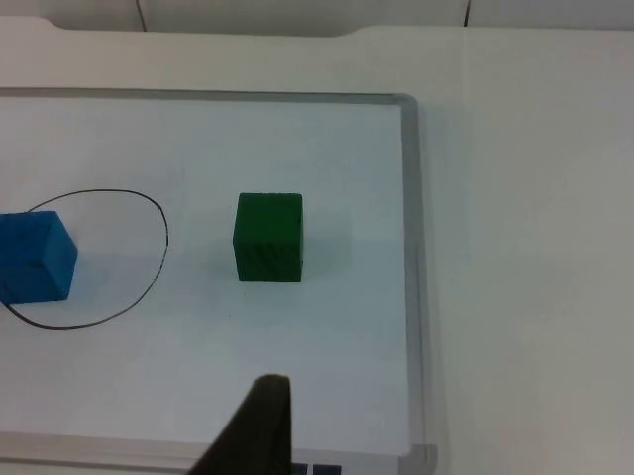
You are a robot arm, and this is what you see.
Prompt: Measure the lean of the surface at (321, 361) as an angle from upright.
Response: 90°

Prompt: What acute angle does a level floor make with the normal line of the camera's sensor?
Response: 48°

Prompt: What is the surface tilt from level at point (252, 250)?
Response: 87°

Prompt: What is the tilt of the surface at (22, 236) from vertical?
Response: 88°

